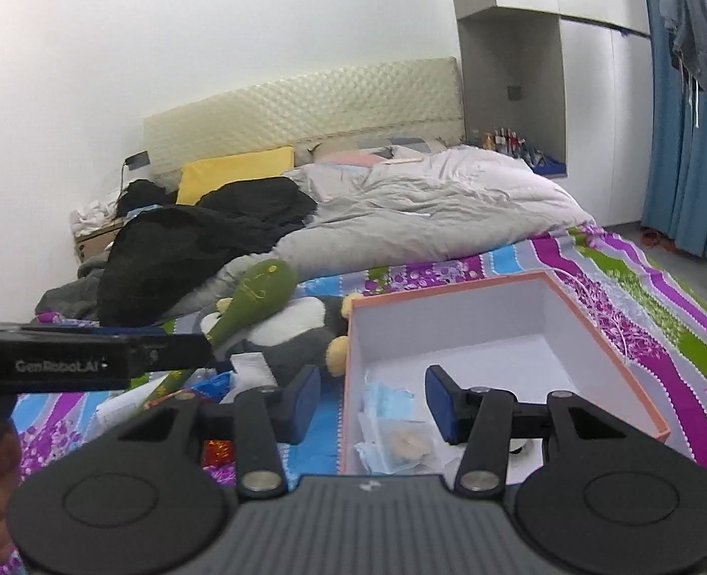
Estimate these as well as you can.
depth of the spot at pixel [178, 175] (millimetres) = 1883
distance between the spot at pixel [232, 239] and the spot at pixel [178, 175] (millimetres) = 1375
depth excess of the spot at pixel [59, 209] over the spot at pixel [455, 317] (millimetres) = 956
